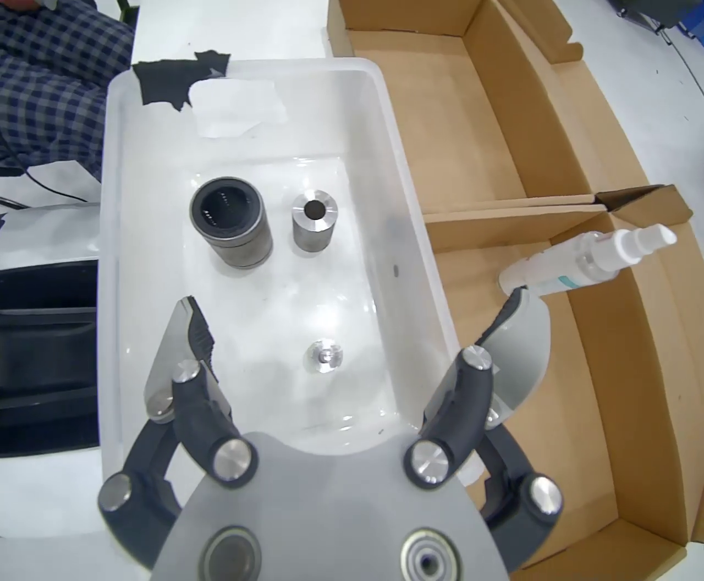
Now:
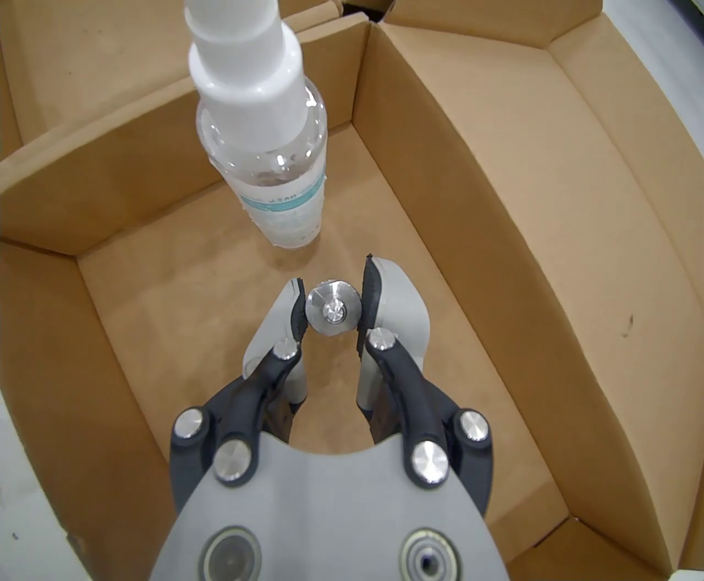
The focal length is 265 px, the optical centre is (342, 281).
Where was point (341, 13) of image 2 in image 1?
[593, 201]
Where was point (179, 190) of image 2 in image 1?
[464, 243]
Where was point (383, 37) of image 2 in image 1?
[607, 219]
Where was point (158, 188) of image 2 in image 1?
[462, 241]
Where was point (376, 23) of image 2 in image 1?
[608, 212]
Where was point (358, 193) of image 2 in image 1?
hidden
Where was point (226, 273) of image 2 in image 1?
[472, 299]
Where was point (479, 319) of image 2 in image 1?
[600, 376]
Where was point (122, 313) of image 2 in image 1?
hidden
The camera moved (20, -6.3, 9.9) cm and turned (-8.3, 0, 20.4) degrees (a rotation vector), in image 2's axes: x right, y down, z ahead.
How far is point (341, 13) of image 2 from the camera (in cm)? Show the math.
In image 1: (593, 201)
Lens distortion: too large to triangulate
Depth by eye ~ 12.0 cm
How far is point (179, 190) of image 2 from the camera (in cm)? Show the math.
In image 1: (464, 243)
Lens distortion: small
With the camera's turn undone = (464, 243) rotated by (8.3, 0, -20.4) degrees = (441, 161)
Disparity in x = 441 - 179 = 262 px
Pixels from centre = 441 - 342 = 99 px
Depth = (focal length * move right - pixels from centre * move ahead) / disparity = (265 * 20 - 99 * 9.9) / 262 = (5300 - 980.1) / 262 = 4319.9 / 262 = 16.5 cm
